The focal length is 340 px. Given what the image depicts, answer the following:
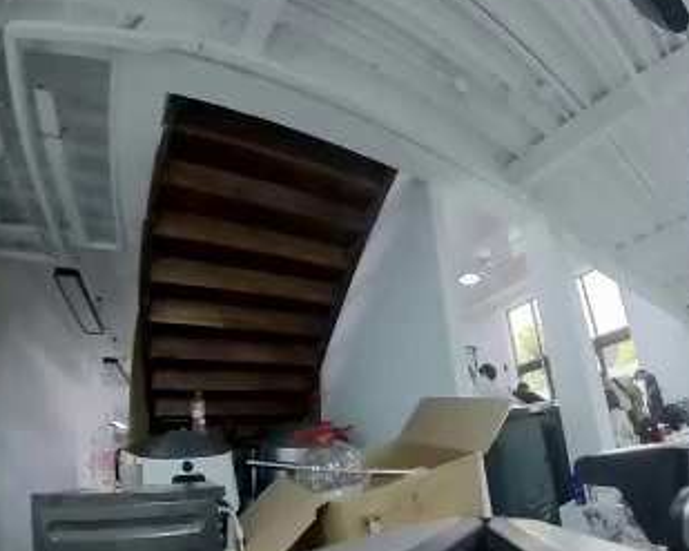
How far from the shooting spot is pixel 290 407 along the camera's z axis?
9.447 ft

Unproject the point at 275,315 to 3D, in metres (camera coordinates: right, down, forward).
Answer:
(-0.492, 0.273, 2.497)

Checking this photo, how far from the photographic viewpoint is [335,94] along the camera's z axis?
5.167 feet

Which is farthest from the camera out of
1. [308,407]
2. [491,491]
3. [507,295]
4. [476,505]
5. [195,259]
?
[507,295]

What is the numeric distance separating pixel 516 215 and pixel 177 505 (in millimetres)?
2440

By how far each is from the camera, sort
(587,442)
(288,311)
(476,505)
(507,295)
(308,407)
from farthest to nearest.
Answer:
(507,295) > (308,407) > (288,311) > (587,442) > (476,505)

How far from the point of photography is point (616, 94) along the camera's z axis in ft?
4.80

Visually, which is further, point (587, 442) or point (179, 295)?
point (179, 295)

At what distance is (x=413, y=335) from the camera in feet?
5.96

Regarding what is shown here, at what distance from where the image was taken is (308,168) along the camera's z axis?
201.0 cm

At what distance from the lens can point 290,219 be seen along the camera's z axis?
85.06 inches

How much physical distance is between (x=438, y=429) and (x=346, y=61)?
1804 millimetres

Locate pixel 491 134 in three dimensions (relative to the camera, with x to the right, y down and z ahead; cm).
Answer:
(85.2, -92.6, 197.6)

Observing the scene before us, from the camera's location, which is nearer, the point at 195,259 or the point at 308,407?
the point at 195,259

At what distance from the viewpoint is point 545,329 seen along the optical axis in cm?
188.6

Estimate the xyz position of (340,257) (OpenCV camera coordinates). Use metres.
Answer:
(-0.031, -0.119, 2.352)

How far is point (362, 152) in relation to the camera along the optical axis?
1865 millimetres

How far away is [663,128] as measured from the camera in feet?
5.17

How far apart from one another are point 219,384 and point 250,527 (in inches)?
68.66

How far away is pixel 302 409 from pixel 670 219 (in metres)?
4.01

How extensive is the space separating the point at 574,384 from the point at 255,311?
217.0cm

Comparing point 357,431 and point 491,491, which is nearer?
point 491,491

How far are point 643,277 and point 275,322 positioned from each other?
14.083ft
